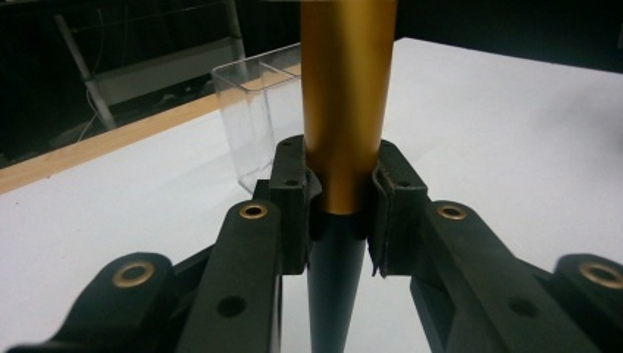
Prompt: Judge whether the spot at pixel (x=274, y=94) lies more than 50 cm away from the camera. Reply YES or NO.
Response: NO

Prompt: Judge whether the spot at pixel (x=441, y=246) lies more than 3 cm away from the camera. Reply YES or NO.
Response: YES

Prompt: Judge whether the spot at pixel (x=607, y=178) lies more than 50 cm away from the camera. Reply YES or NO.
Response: NO

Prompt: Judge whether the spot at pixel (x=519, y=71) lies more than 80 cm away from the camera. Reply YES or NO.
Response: NO

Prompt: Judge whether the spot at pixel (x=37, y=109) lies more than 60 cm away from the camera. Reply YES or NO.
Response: YES

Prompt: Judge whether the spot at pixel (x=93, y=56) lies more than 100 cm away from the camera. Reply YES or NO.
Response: YES

